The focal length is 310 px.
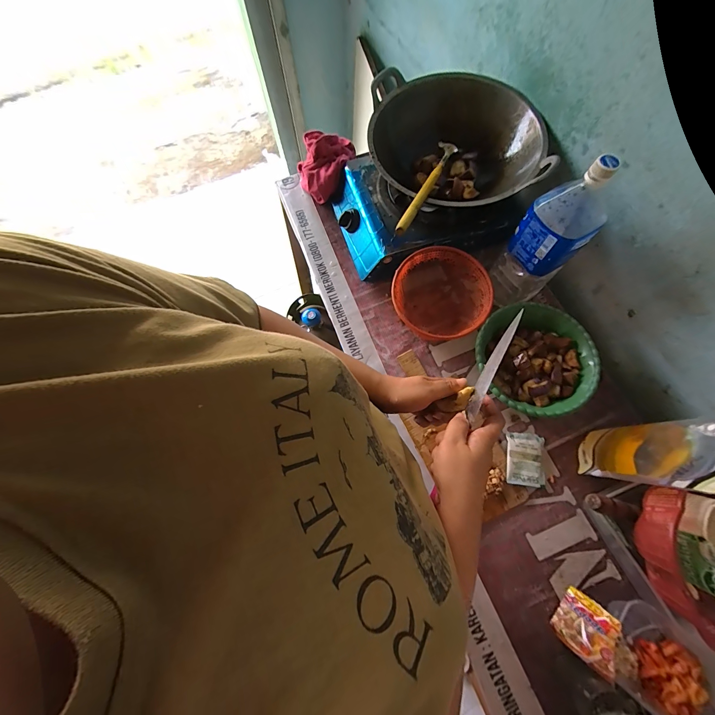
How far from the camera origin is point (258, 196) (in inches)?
73.93

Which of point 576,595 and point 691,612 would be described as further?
point 576,595

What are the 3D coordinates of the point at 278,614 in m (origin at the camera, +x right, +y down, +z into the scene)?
(-0.035, 0.114, 0.136)

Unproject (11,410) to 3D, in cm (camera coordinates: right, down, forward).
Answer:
(-12.6, 1.9, 11.1)

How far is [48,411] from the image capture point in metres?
0.118

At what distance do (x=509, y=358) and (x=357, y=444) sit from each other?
497 millimetres

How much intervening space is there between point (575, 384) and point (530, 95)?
21.47 inches

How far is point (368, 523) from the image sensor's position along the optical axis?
17.2cm

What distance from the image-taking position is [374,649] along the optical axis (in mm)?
142

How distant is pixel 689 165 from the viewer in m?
0.433

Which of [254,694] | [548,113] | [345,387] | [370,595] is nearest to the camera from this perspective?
[254,694]

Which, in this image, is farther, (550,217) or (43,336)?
(550,217)

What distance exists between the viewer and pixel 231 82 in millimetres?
1959

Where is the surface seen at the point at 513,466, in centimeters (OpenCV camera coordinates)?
(29.0, 20.3, 56.9)

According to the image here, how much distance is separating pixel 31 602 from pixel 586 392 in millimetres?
677

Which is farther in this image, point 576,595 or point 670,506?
point 576,595

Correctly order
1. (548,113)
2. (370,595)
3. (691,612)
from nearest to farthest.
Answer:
(370,595) → (691,612) → (548,113)

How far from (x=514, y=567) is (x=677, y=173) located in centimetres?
66.7

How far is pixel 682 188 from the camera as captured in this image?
1.468 feet

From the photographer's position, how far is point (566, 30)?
48.7 cm

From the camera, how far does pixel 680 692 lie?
44.7 cm

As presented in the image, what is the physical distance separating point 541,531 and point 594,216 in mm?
526

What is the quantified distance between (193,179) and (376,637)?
2268 mm
